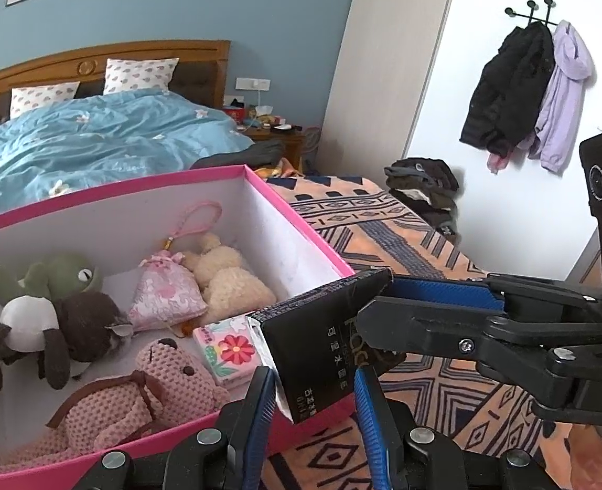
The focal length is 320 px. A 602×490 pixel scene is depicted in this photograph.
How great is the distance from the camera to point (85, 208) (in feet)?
0.814

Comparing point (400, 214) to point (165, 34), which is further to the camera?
point (165, 34)

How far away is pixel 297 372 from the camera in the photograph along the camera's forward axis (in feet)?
0.363

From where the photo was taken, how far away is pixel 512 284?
0.127 metres

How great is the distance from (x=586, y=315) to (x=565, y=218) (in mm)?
1365

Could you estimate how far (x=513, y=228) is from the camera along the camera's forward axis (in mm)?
1277

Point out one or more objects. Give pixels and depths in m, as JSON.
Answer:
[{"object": "pink sachet", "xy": [165, 291], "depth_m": 0.256}, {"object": "floral tissue pack", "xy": [230, 351], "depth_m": 0.226}]

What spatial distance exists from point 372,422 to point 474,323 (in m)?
0.044

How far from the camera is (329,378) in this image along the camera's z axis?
0.116 m

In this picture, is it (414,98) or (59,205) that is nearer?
(59,205)

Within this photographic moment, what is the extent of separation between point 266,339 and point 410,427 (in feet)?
0.183

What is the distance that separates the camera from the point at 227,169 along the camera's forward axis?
0.313 meters

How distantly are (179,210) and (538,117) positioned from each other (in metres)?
1.348

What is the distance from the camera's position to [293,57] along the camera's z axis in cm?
198.0

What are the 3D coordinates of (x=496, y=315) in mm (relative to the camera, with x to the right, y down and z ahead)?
(61, 20, 86)

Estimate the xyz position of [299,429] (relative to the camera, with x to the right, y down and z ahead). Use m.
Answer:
(-0.002, 0.115, 0.180)

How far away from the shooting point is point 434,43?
1440mm

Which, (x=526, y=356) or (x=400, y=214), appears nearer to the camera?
(x=526, y=356)
